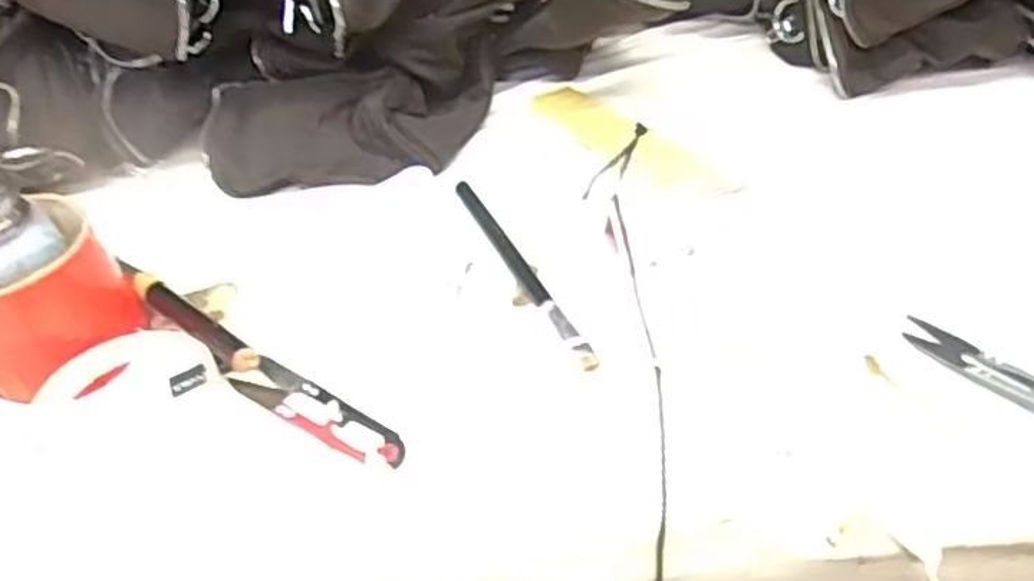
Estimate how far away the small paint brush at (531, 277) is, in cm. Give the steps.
Opposite edges: (456, 184), (595, 370)
True span across the line of sight ≈ 11.5 cm
Apparent span = √((595 - 456)² + (370 - 184)²) = 232 px
Focal length ≈ 860 px
Depth = focal length · true span / apparent span = 860 · 11.5 / 232 = 42.6 cm
